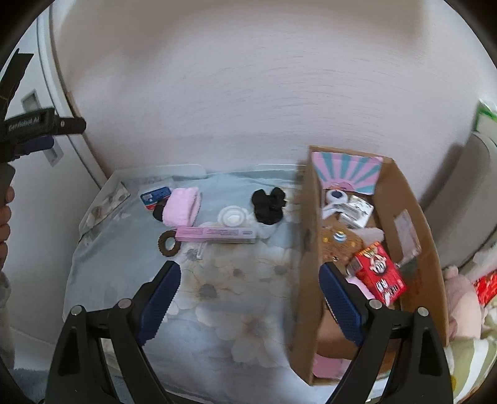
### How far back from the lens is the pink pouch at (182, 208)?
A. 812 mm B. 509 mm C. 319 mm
C

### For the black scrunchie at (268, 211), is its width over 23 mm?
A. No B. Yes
B

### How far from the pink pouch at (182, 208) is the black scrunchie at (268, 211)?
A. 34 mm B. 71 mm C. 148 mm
C

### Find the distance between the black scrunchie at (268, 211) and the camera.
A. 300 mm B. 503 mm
A

